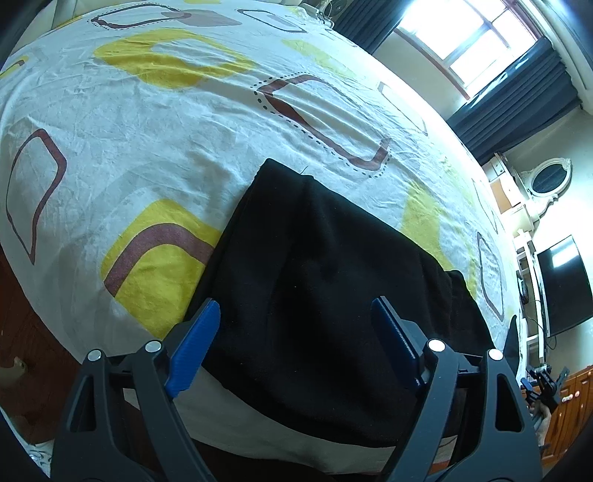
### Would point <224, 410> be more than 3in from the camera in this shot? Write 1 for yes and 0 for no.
1

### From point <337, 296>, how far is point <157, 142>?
7.6in

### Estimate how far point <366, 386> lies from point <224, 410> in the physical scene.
3.9in

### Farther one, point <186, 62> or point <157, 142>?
point <186, 62>

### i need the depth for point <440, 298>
8.3in

